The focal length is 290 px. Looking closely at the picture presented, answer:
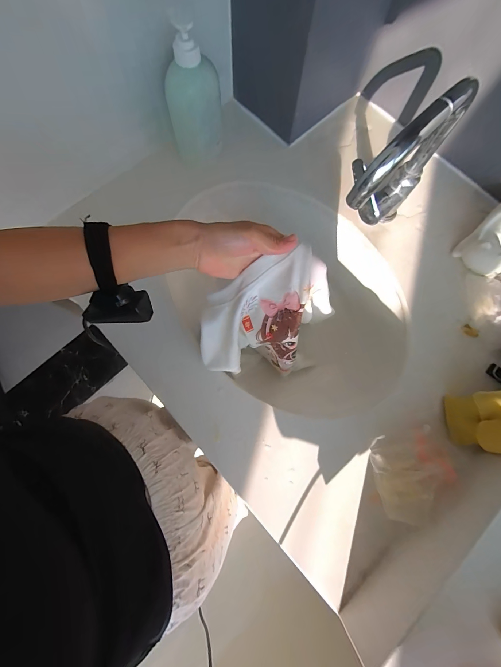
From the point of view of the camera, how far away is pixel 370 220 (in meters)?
0.48

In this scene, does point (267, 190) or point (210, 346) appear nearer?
point (210, 346)

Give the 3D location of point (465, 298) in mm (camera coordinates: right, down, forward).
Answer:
(372, -62, 498)

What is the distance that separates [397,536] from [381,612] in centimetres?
9.2

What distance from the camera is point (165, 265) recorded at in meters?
0.31

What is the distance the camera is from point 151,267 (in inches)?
12.09

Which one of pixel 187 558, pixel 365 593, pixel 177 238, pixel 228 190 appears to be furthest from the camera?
pixel 228 190

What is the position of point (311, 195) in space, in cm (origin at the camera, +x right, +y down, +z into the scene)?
(11.8, -26.8, 55.3)

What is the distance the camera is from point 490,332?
480 millimetres

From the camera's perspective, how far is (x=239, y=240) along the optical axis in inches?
11.71

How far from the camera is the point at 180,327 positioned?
1.586ft

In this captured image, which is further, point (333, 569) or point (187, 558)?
point (333, 569)

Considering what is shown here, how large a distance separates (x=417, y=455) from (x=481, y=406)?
0.12 metres

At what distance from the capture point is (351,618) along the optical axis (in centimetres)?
36.9

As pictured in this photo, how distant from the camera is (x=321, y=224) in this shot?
569mm

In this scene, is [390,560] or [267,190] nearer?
[390,560]

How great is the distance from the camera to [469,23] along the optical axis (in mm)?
443

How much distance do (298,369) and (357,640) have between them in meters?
0.37

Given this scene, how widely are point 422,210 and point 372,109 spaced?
25.7cm

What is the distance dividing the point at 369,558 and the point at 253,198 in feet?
2.05

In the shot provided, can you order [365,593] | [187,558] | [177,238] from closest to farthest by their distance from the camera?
[177,238], [187,558], [365,593]

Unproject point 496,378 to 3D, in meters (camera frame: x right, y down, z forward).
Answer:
(0.393, 0.072, 0.461)

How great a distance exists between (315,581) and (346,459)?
166 mm
